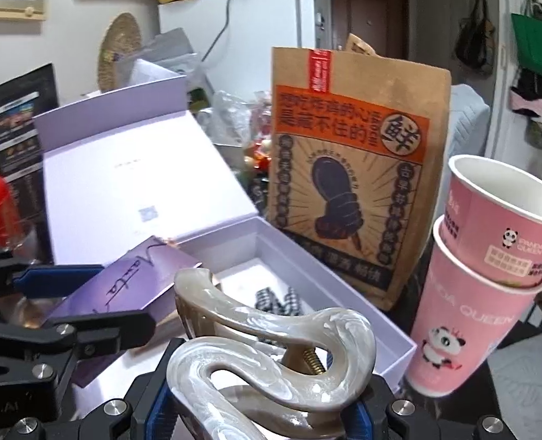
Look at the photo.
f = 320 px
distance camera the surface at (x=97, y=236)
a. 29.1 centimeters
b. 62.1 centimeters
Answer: a
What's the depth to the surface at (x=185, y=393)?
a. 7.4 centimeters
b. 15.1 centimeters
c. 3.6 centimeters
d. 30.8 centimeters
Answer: a
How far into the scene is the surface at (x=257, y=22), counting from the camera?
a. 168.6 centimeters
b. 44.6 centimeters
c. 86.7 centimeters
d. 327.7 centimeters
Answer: c
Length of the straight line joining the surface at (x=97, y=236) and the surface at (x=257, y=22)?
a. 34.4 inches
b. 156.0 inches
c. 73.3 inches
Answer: a
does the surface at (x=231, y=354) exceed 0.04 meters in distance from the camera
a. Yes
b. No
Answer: a
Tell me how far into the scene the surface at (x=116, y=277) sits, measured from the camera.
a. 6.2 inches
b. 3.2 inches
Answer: a
